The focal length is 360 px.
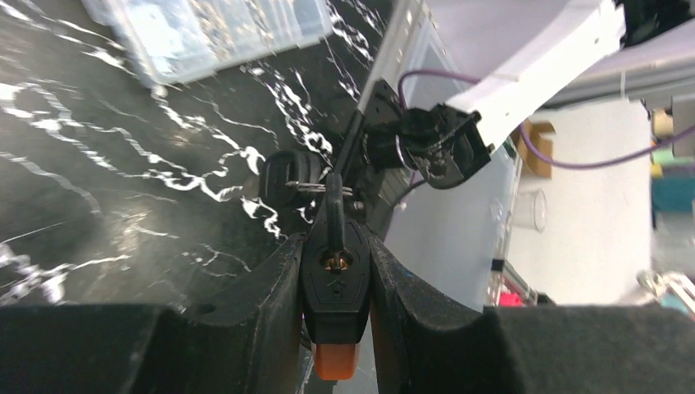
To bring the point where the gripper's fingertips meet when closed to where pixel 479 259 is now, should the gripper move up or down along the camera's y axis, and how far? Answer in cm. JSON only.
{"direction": "down", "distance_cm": 10.5}

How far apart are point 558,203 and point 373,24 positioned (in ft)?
7.154

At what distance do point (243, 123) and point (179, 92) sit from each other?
63 mm

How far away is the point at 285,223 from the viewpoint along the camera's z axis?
1.243 feet

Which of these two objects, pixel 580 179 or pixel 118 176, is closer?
pixel 118 176

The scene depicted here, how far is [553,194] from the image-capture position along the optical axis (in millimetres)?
2255

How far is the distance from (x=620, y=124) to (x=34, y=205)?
9.368 ft

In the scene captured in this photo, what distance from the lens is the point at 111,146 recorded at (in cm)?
26.4

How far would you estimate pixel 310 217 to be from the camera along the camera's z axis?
403 millimetres

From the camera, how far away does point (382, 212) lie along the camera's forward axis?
500mm

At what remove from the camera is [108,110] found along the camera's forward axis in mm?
263

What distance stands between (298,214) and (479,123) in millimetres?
215

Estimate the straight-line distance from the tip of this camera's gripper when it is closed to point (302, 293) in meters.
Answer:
0.038

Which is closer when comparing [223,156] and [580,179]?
[223,156]

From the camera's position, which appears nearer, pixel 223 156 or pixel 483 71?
pixel 223 156

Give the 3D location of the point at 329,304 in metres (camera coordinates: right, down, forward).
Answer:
(-0.004, 0.033, 0.111)

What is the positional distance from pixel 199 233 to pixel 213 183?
0.153 ft

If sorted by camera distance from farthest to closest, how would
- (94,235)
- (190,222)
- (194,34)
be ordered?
(190,222) > (194,34) > (94,235)

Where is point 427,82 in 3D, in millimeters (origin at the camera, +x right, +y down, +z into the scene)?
(146, -199, 599)

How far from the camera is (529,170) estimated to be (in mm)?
2289

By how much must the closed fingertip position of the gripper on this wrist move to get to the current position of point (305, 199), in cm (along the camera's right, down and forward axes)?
(-3.8, -1.9, 25.0)

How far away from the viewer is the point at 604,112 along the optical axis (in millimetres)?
2321

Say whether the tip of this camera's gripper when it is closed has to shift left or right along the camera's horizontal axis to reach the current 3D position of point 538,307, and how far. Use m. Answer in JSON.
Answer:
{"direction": "right", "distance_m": 0.021}

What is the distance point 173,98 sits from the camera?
298 millimetres

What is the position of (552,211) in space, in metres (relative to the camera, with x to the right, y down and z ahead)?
(1.332, 0.069, 2.212)

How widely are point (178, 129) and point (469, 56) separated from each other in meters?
0.549

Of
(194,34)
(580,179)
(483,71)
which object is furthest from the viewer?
(580,179)
